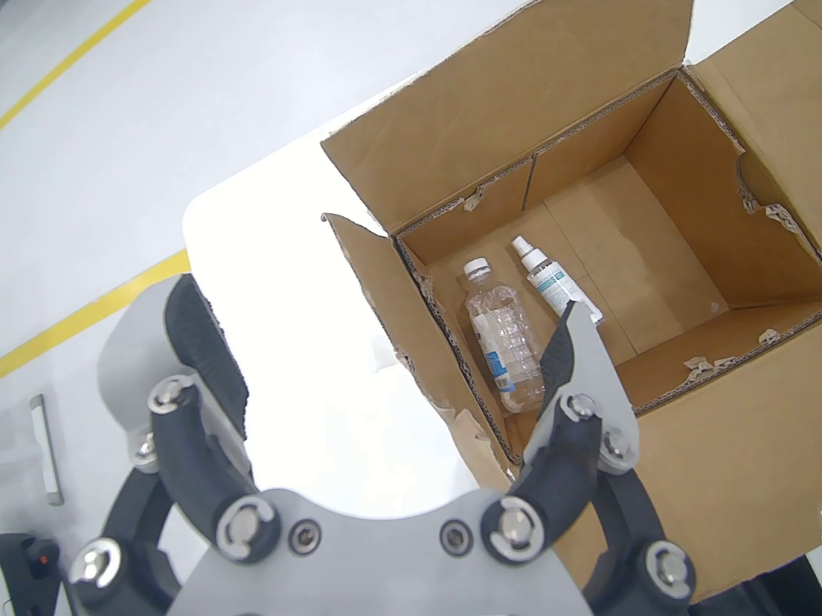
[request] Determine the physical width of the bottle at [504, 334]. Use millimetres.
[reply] 61 mm
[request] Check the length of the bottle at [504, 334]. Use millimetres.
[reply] 185 mm
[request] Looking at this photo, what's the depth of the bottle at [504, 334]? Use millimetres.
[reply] 410 mm
